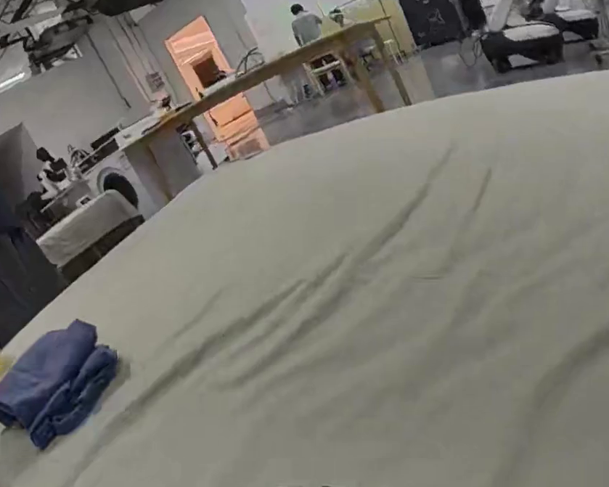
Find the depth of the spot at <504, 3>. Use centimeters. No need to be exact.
294cm.
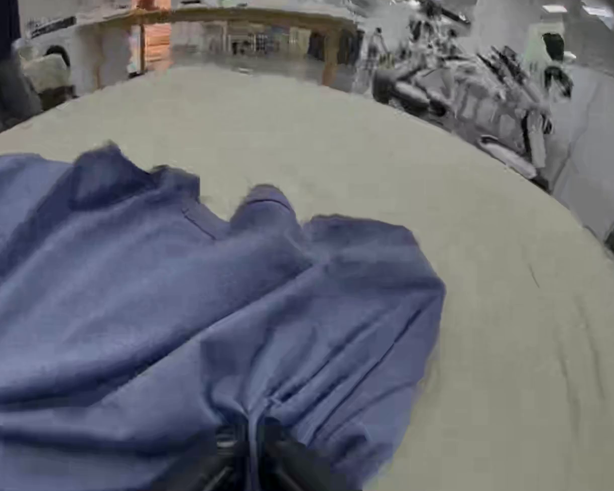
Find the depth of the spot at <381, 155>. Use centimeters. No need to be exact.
38cm.
